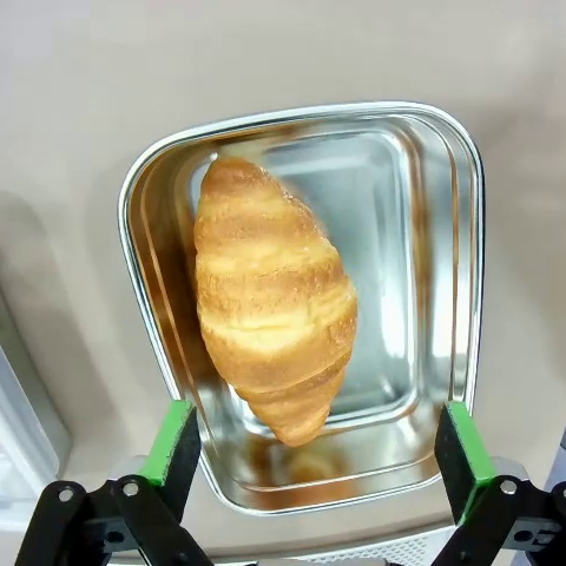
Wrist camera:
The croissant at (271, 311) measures 3 inches across.
